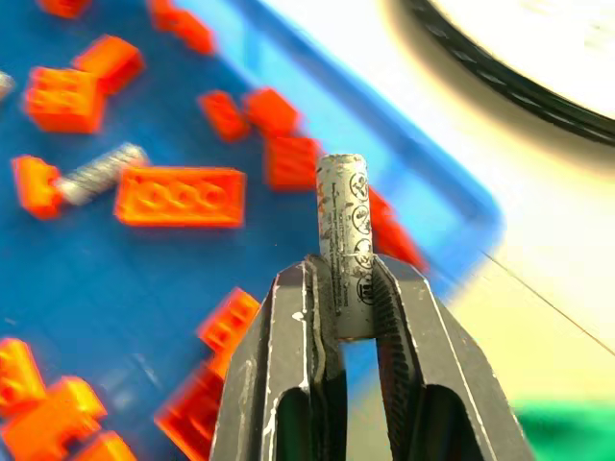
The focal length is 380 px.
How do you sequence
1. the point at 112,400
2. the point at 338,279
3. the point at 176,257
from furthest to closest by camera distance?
the point at 176,257
the point at 112,400
the point at 338,279

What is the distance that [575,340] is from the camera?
0.198 meters

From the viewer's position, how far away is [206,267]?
196mm

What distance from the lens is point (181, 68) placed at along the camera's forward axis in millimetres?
244

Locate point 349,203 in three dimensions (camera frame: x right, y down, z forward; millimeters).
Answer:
(12, -7, 97)

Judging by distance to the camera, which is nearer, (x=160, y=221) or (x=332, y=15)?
(x=160, y=221)

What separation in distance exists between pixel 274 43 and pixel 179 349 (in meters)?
0.168

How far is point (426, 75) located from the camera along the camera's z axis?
26.7cm

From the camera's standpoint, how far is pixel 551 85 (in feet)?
0.851

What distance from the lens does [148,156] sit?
21.9cm

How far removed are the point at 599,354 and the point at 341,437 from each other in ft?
0.648

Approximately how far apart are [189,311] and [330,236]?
11.7 cm

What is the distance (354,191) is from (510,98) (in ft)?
0.739

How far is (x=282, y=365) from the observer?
5.9cm

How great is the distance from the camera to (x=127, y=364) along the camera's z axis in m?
0.175

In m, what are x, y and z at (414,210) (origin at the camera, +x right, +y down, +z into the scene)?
(0.057, -0.011, 0.195)

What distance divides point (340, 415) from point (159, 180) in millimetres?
169

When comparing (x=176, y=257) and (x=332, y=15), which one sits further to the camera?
(x=332, y=15)

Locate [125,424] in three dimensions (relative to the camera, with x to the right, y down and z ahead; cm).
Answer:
(-7.8, 8.4, 16.4)

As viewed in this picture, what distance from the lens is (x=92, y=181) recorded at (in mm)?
198

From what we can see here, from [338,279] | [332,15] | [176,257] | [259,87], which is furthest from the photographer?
[332,15]

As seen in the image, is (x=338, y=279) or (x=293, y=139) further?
(x=293, y=139)

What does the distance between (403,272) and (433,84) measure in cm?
22.4
